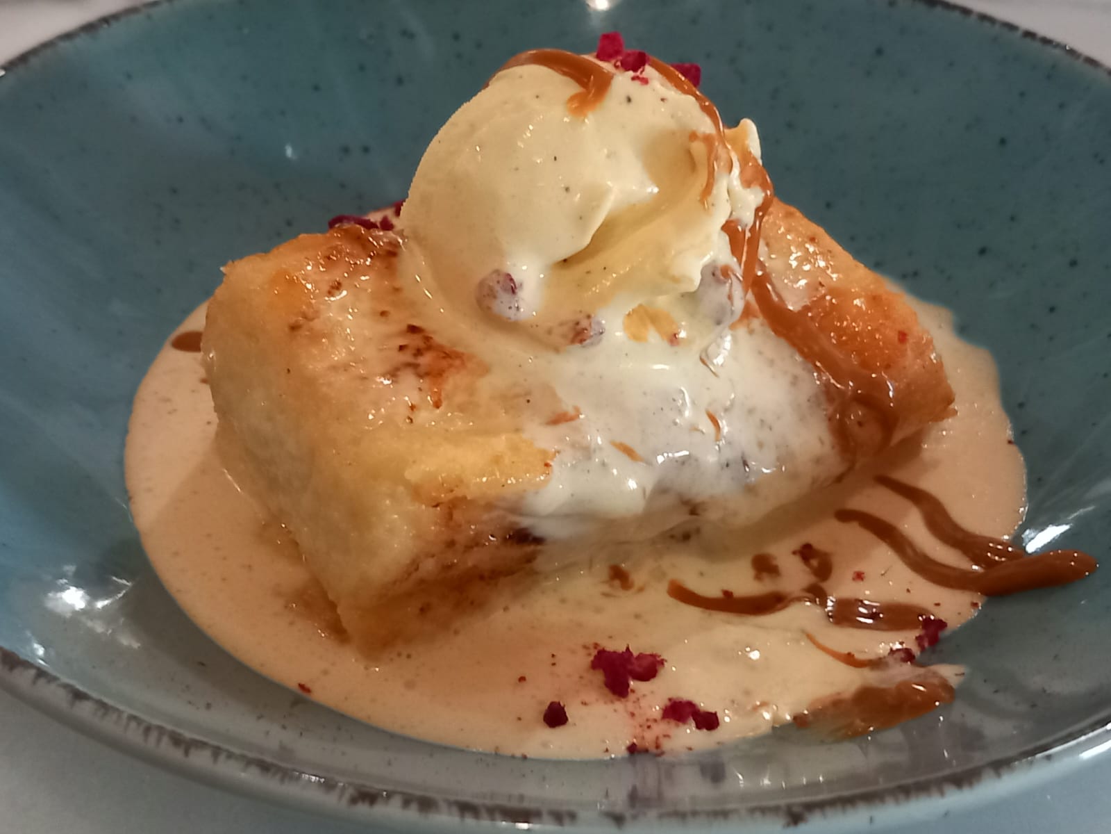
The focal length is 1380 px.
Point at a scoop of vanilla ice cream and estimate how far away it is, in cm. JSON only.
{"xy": [568, 198], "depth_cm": 21.6}
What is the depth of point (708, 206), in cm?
21.6
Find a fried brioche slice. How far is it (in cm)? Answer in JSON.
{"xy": [459, 425], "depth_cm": 21.0}
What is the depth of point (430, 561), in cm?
20.7
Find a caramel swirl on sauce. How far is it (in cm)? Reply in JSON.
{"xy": [814, 598], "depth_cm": 23.0}
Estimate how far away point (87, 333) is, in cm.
24.8
